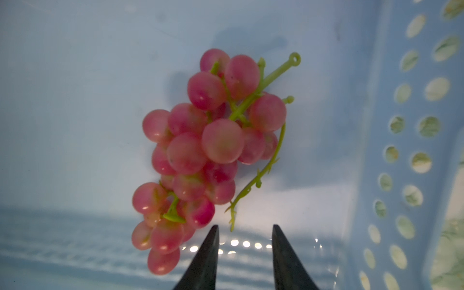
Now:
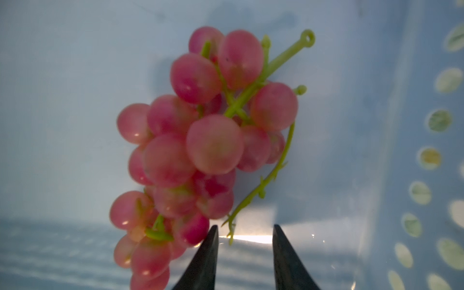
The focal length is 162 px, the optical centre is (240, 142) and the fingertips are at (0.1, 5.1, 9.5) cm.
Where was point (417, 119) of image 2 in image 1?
[383, 122]
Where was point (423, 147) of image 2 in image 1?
[387, 145]
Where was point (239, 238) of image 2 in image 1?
[240, 224]
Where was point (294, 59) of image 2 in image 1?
[285, 74]
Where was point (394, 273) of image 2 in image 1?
[368, 250]
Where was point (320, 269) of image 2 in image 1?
[309, 252]
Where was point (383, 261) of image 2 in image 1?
[360, 242]
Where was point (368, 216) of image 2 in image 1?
[348, 203]
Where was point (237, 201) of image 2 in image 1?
[238, 189]
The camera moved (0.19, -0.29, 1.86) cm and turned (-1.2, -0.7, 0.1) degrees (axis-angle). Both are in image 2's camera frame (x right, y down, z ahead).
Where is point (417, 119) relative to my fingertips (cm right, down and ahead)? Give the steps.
In image 1: (383, 122)
Lens distortion: small
Without the rotation = (383, 122) rotated by (1.2, 0.7, -0.1) degrees = (387, 118)
Shift in x = 387 - 417 = -30 px
Pixels from centre = 387 - 240 = 147 px
Depth = (focal length * move right - pixels from centre * move ahead) / shift = (162 * 0.19 - 147 * 1.86) / (-30) = (30.78 - 273.42) / (-30) = -242.64 / (-30) = 8.1 cm
Right of the camera = (x - centre x) * depth / focal length = (417 - 240) * 8.1 / 162 = 8.8 cm
Down from the camera = (y - centre y) * depth / focal length = (119 - 142) * 8.1 / 162 = -1.1 cm
Offset = (right, down, depth) - fingertips = (8.8, -1.1, 8.1) - (0.1, 5.1, 9.5) = (8.7, -6.2, -1.4) cm
Between the fingers? no
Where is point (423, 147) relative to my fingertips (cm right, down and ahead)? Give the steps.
In image 1: (387, 145)
Lens distortion: small
Without the rotation = (387, 145) rotated by (1.2, 0.7, -0.1) degrees = (391, 141)
Shift in x = 391 - 423 = -32 px
Pixels from centre = 391 - 240 = 151 px
Depth = (focal length * move right - pixels from centre * move ahead) / shift = (162 * 0.19 - 151 * 1.86) / (-32) = (30.78 - 280.86) / (-32) = -250.08 / (-32) = 7.8 cm
Right of the camera = (x - centre x) * depth / focal length = (423 - 240) * 7.8 / 162 = 8.8 cm
Down from the camera = (y - centre y) * depth / focal length = (147 - 142) * 7.8 / 162 = 0.2 cm
Offset = (right, down, depth) - fingertips = (8.8, 0.2, 7.8) - (0.1, 5.1, 9.5) = (8.7, -4.9, -1.7) cm
Between the fingers? no
